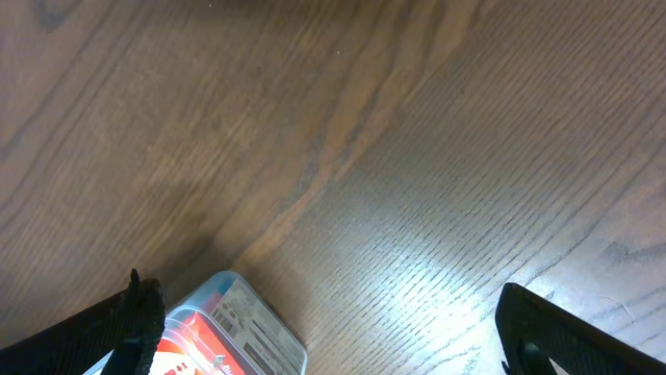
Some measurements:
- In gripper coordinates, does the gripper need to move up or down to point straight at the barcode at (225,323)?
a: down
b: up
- a: down
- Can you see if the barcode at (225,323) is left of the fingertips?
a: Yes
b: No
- a: Yes
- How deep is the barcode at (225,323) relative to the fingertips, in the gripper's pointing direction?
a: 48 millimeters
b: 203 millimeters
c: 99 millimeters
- c: 99 millimeters
